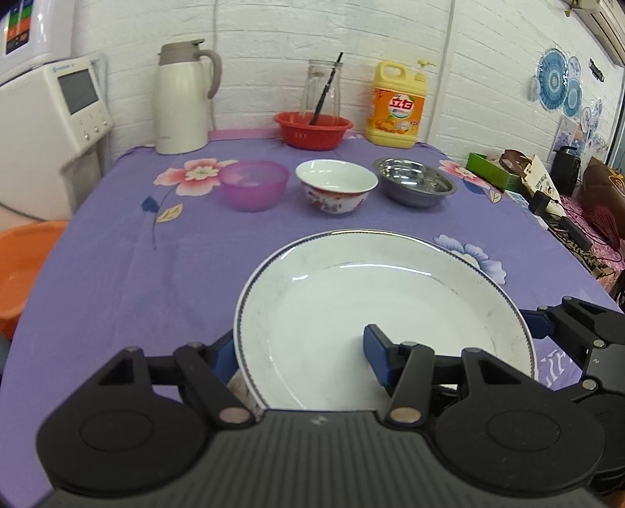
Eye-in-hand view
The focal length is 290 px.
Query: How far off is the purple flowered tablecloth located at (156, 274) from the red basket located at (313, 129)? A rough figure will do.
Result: 44 cm
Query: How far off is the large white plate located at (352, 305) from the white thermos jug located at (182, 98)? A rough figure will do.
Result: 57 cm
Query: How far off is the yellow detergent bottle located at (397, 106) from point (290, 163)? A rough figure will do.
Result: 35 cm
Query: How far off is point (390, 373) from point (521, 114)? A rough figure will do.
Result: 129 cm
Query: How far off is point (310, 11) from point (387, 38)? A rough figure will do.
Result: 23 cm
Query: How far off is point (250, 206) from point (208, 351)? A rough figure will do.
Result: 29 cm
